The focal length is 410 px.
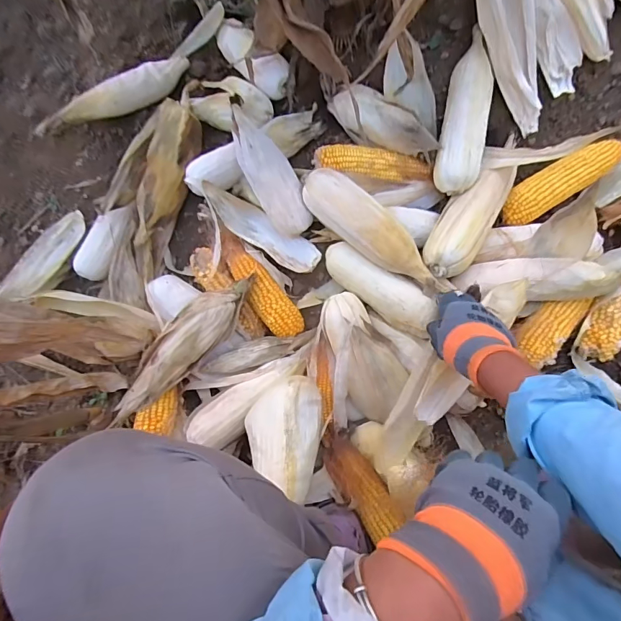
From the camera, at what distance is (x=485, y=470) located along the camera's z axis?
29.8 cm

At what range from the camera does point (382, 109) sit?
57.6cm

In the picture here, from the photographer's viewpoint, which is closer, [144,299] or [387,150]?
[387,150]

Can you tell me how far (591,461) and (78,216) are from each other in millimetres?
744

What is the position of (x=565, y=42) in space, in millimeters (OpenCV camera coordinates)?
(335, -352, 546)

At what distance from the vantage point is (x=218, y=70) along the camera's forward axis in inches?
27.45

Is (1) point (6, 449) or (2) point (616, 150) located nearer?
(2) point (616, 150)

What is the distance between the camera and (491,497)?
0.905ft

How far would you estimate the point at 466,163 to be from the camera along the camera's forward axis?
55.2 cm

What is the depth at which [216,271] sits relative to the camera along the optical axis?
63.3cm

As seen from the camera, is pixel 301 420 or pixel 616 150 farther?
pixel 616 150

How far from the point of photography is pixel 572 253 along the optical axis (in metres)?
0.550

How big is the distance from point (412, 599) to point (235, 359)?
420mm

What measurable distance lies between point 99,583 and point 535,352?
53.3 cm

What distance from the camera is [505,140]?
0.607 meters

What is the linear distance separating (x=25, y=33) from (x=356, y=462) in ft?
2.936

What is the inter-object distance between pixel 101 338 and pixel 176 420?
0.918ft

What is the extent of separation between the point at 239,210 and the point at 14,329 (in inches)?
15.17

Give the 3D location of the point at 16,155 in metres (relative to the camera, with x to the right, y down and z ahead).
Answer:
(-0.513, -0.270, 0.725)

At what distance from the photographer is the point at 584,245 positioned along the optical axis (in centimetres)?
53.5

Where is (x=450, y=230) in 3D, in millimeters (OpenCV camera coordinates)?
(188, -108, 555)

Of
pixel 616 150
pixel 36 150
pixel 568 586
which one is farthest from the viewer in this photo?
pixel 36 150

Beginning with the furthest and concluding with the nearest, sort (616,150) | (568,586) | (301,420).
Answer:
1. (616,150)
2. (301,420)
3. (568,586)
